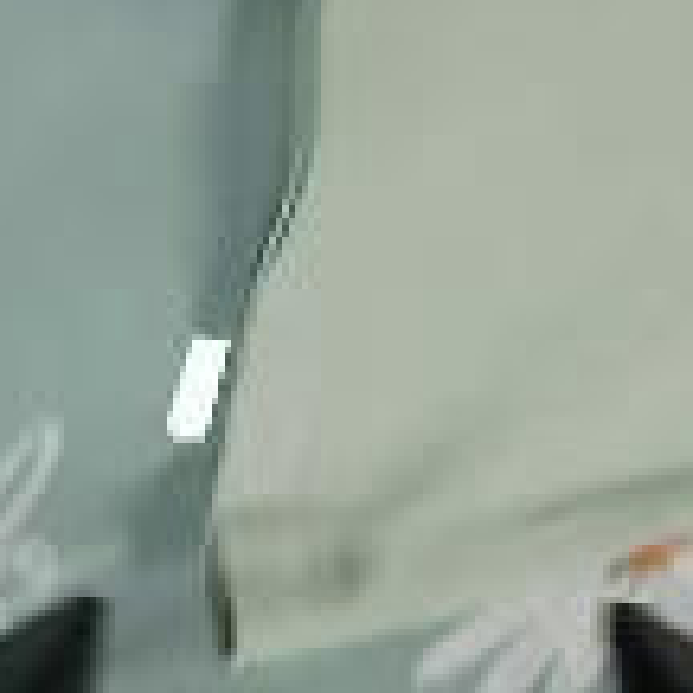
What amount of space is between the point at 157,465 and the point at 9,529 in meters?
0.025

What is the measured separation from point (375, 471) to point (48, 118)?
9.1 centimetres

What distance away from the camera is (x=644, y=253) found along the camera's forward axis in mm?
270

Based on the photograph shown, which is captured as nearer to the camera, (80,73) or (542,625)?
(80,73)

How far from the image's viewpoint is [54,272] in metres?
0.223

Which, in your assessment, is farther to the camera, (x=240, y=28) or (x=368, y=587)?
(x=368, y=587)

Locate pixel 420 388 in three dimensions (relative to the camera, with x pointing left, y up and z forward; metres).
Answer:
(-0.013, -0.007, 0.263)

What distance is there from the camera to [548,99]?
0.242 m

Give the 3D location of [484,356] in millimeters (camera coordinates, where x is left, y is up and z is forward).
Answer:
(-24, -2, 266)

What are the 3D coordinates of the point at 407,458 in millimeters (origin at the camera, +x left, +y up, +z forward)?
(-11, -20, 270)

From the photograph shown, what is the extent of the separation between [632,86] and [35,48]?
0.098m

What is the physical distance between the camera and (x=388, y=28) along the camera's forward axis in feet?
0.730

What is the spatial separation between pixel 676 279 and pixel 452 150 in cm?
5.9

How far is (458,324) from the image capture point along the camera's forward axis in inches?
10.22

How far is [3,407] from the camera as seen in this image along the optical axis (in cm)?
23.1

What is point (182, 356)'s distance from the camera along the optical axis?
24.0 centimetres

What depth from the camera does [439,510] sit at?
28.2 centimetres

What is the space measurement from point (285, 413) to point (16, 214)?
6.0 centimetres

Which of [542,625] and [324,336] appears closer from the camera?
[324,336]

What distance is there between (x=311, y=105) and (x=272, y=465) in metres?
0.064

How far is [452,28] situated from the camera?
0.227m
